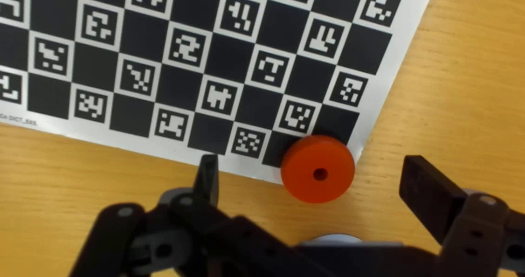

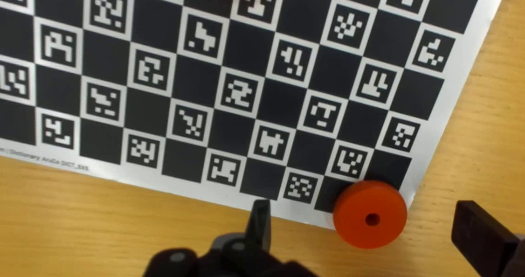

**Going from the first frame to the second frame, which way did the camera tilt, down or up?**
Up.

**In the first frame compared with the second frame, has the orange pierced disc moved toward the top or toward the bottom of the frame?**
Toward the top.

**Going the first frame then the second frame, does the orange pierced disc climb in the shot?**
No.

